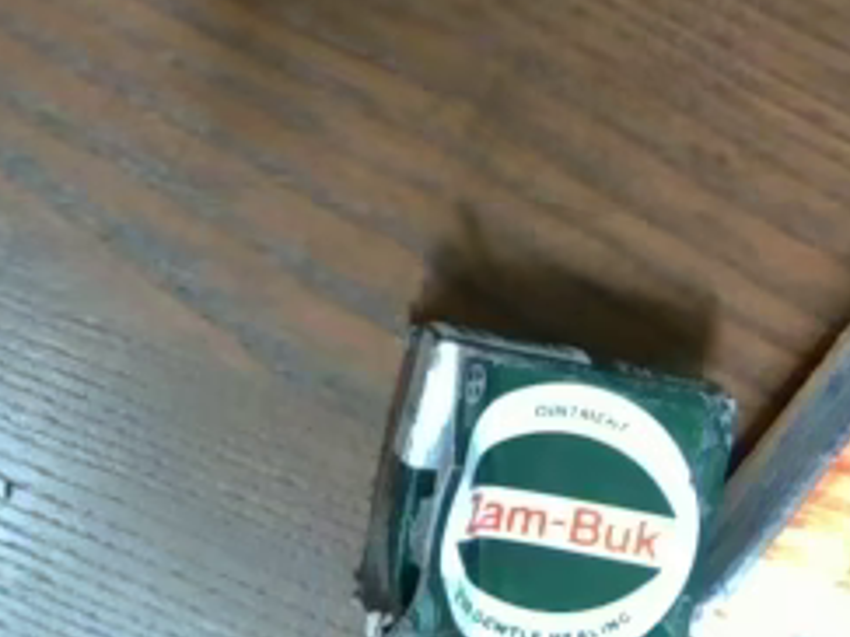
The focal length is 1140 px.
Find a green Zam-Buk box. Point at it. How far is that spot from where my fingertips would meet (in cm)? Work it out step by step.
Where the fingertips would meet: pixel (308, 565), depth ≈ 9.5 cm
Green Zam-Buk box: pixel (547, 491), depth ≈ 21.4 cm
Ahead = object depth - fingertip depth = 21.4 - 9.5 = 11.9 cm
Right of the fingertips ≈ 4.4 cm
Down from the fingertips ≈ 2.8 cm
Straight-line distance = sqrt(ahead^2 + right^2 + down^2) = sqrt(11.9^2 + 4.4^2 + 2.8^2) = 13.0 cm
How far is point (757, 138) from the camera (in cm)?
24.5
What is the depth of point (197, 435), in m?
0.238
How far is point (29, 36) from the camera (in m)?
0.231
